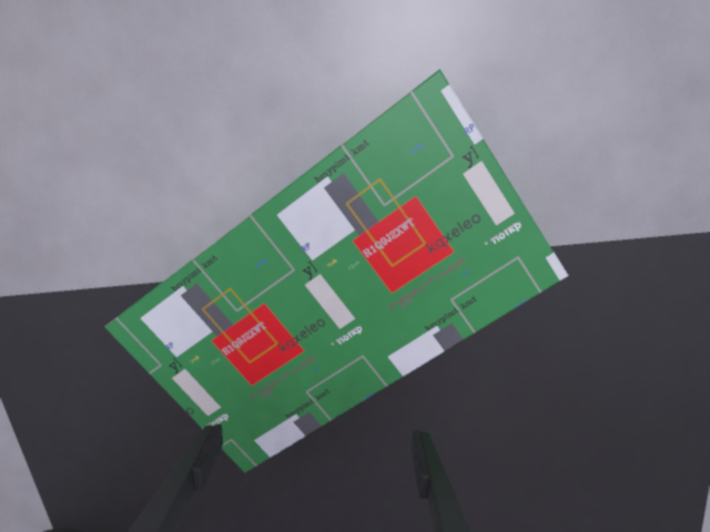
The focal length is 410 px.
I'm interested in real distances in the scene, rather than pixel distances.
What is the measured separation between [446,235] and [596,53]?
113mm

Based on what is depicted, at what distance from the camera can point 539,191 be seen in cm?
20.8

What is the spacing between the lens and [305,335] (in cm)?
19.3

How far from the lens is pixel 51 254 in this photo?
227 millimetres

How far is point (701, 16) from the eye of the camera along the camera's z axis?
0.603 feet

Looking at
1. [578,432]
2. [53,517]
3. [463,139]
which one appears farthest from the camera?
[53,517]

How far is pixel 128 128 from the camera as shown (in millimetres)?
206

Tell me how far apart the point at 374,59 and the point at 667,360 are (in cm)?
23.2

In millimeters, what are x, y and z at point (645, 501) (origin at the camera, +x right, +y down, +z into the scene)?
(187, 152, 261)

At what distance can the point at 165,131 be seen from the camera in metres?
0.206

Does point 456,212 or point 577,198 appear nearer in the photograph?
point 456,212

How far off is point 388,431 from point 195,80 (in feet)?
0.737

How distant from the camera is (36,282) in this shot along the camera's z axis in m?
0.232

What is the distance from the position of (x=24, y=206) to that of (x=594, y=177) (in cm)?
30.1

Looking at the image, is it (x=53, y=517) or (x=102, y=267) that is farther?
(x=53, y=517)

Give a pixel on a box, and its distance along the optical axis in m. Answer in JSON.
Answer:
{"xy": [344, 279], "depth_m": 0.185}

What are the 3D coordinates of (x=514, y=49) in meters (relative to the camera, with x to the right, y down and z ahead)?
(0.075, -0.102, 0.190)

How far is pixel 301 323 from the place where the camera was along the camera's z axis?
19.1 cm
